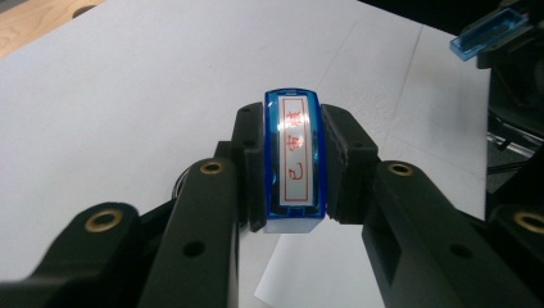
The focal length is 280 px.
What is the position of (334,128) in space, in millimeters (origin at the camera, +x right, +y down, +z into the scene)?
(21, -9, 96)

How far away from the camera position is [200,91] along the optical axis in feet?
0.971

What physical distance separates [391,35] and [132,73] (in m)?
0.351

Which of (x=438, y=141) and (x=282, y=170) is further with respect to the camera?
(x=438, y=141)

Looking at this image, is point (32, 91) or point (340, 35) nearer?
point (32, 91)

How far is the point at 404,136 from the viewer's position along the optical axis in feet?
0.988

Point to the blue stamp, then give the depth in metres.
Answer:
[293, 159], 0.101 metres

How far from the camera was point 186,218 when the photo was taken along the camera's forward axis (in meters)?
0.061

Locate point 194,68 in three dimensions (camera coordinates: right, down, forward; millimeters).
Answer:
(-87, -96, 313)

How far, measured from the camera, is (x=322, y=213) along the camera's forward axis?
0.335ft

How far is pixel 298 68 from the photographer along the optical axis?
33.6 cm

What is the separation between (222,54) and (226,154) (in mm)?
270

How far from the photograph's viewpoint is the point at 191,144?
0.852ft

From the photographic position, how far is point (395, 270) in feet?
0.234

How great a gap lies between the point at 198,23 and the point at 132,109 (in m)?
0.156

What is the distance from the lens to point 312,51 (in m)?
0.357

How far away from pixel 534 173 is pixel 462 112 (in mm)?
149

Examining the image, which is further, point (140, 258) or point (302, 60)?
point (302, 60)
